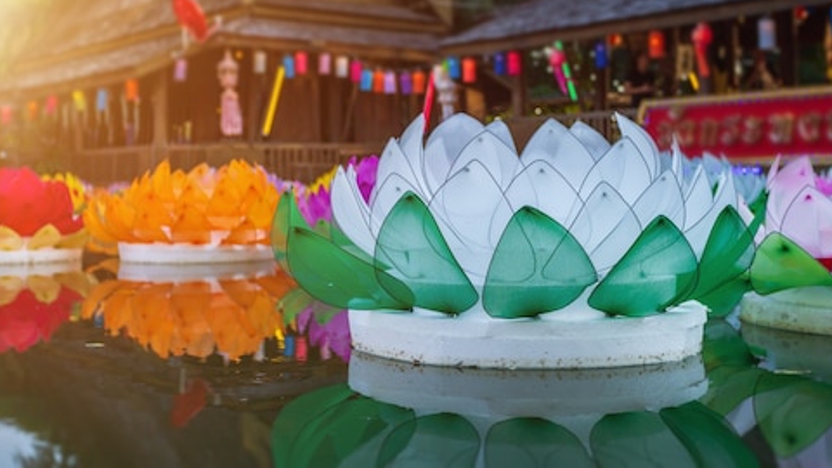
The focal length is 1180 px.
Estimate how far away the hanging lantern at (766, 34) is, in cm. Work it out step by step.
Opposite edges: (765, 16), (768, 51)
Real span ≈ 38.2 cm
Span in pixels = sqrt((768 - 765)^2 + (51 - 16)^2) = 35 px
Distance from the camera = focal length * real span / span in pixels = 1180 * 38.2 / 35 = 1287.9 cm
